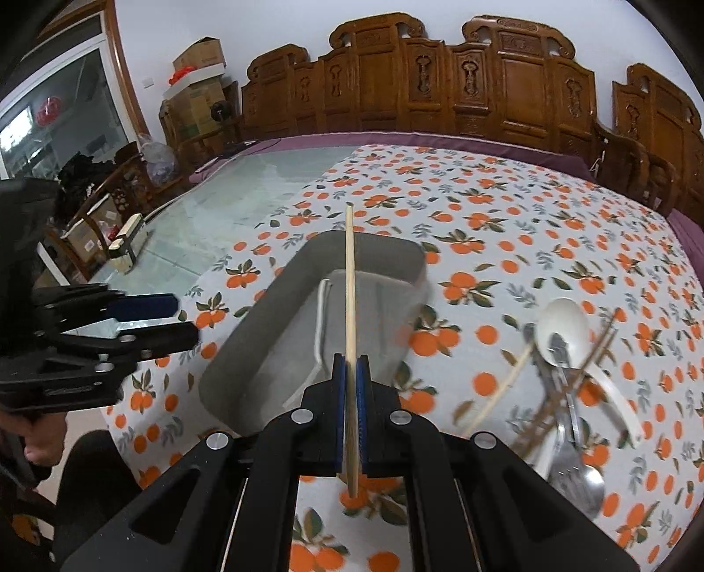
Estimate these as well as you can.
**Question:** Distance of point (428,367) from the lens?
**Answer:** 214mm

**Question:** What distance is point (237,77) from the camera at?
**Answer:** 1378mm

**Question:** What is the distance between point (180,298) and point (198,177), measured point to point?
**Answer:** 1303mm

**Question:** Distance from point (428,367) to point (397,515)?
**Answer:** 122mm

**Question:** Work out how far point (440,389) is from the camera's viewpoint.
**Answer:** 198mm

